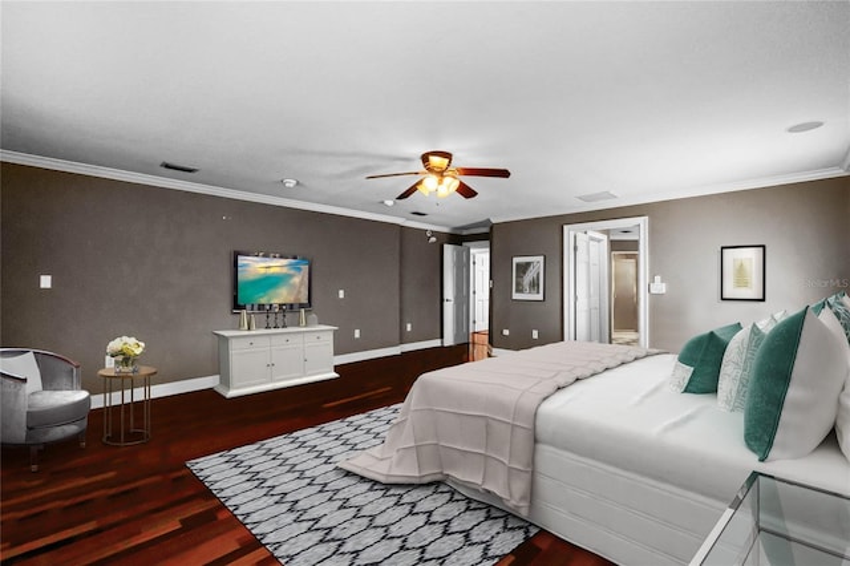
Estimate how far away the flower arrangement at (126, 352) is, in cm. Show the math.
Opposite edges: (106, 350), (145, 350)
Actual size ≈ 31.1 cm
Size in the image = 145 − 106 = 39 px
Focal length ≈ 410 px
Depth = focal length × actual size ÷ size in the image = 410 × 31.1 ÷ 39 = 326.9 cm
